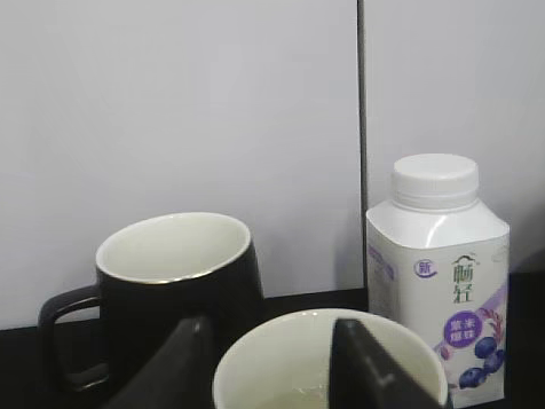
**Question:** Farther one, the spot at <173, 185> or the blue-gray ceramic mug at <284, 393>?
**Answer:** The spot at <173, 185>

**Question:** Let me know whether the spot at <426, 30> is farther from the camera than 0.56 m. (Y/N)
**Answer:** N

